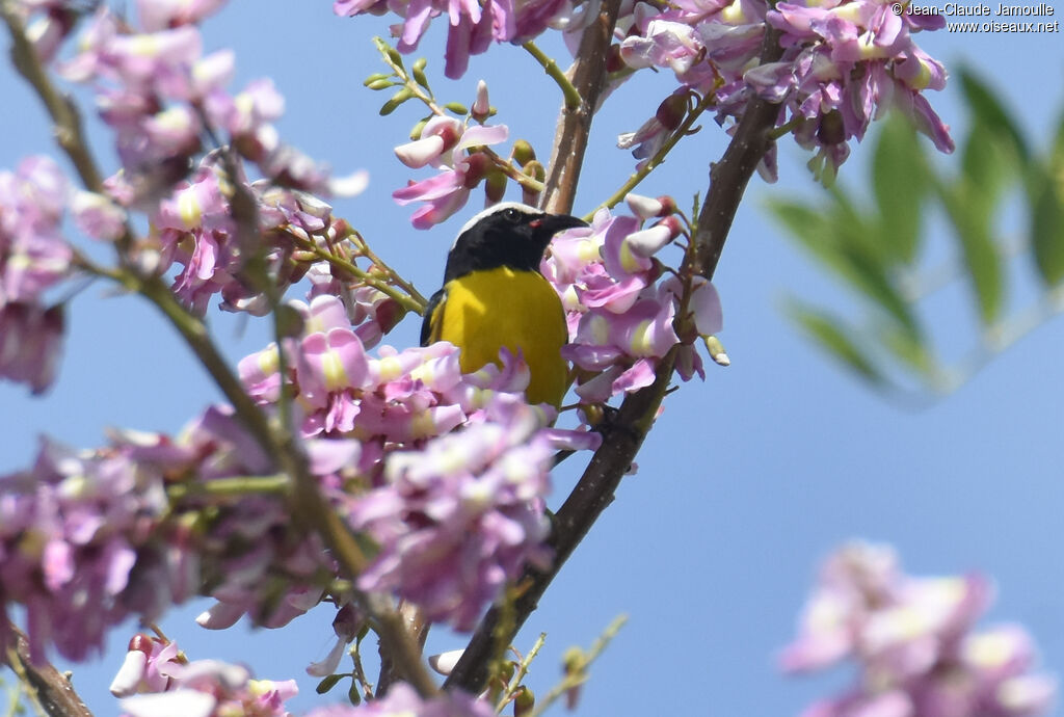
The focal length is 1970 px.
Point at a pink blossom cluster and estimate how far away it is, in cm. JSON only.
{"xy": [422, 461], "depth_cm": 42.9}
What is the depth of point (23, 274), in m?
0.428
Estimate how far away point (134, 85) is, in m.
0.423
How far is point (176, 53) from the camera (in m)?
0.423
